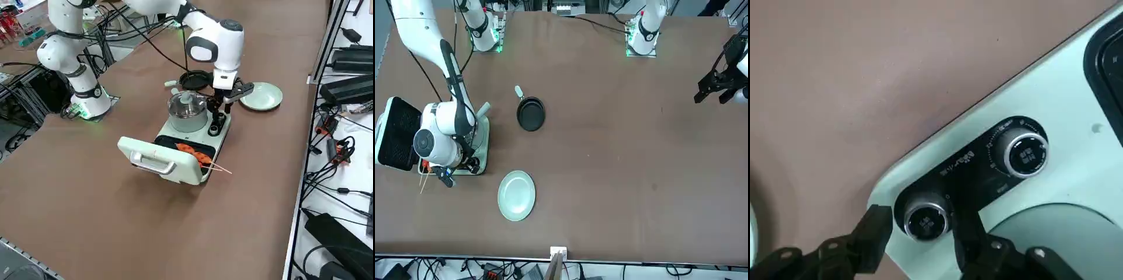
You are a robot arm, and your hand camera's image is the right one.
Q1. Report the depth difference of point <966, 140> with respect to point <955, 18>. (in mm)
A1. -33 mm

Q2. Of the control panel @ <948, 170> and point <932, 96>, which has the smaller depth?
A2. the control panel @ <948, 170>

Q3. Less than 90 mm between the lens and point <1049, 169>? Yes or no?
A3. no

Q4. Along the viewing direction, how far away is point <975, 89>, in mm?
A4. 214 mm

